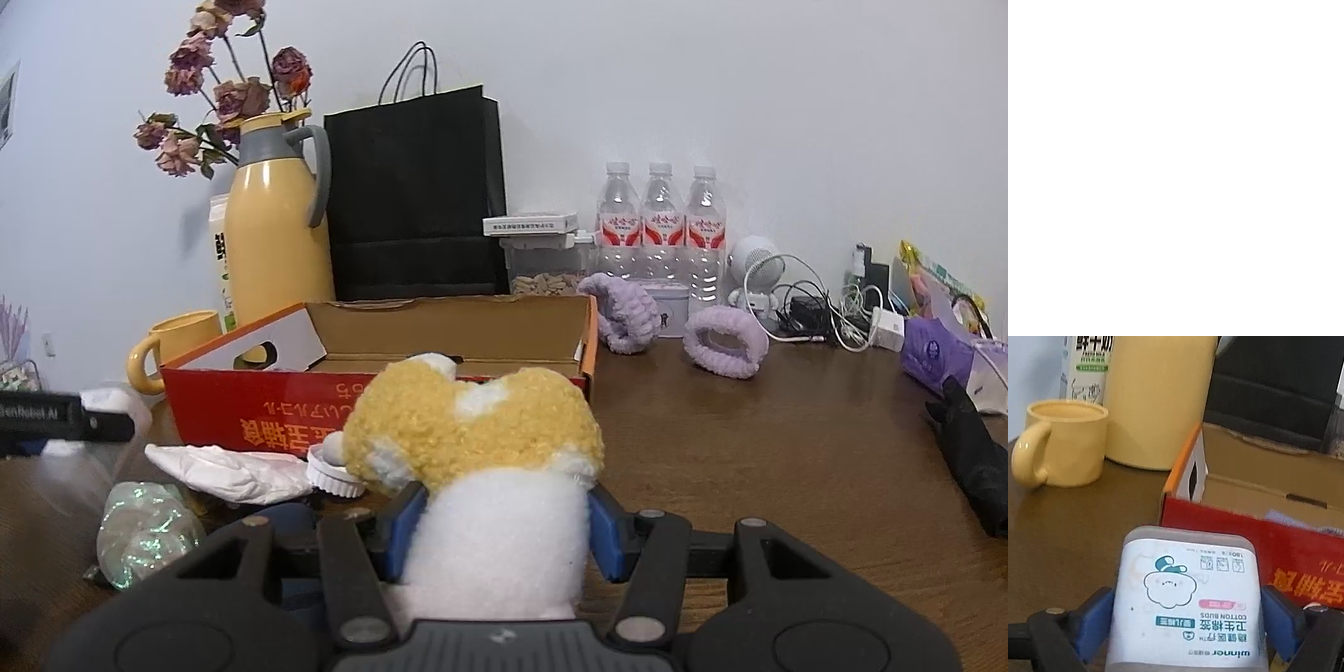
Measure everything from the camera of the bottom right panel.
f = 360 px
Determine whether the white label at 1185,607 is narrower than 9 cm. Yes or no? yes
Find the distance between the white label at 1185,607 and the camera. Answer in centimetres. Looks like 12.2 cm.
